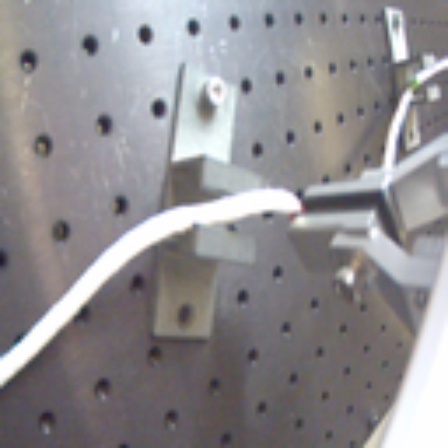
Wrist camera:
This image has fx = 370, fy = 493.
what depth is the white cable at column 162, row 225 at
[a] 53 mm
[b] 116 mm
[b]
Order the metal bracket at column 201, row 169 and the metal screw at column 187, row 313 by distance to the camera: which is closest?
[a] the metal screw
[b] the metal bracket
[b]
